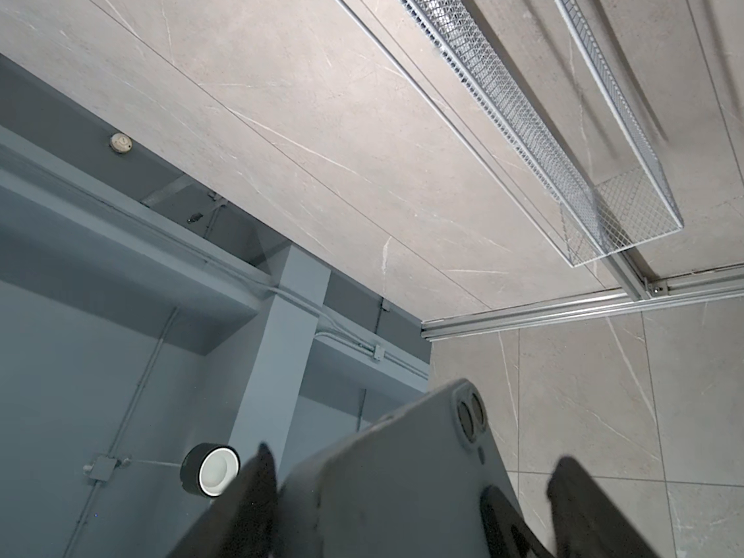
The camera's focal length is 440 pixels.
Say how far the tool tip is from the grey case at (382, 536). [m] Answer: Distance is 0.030 meters.
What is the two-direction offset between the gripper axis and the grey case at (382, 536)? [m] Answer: The gripper should go 0.007 meters left and 0.029 meters down.
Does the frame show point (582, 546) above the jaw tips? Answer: No.
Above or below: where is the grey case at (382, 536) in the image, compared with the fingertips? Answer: The grey case at (382, 536) appears below the fingertips in the image.
